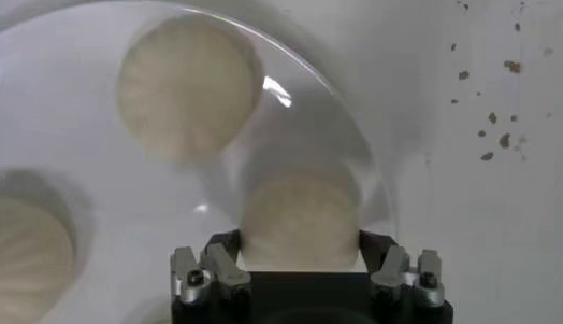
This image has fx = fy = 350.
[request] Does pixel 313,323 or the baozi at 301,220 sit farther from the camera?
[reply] the baozi at 301,220
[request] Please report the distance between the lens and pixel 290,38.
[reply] 9.6 inches
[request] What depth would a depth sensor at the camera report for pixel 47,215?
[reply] 8.4 inches
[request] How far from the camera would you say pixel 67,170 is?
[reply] 9.0 inches
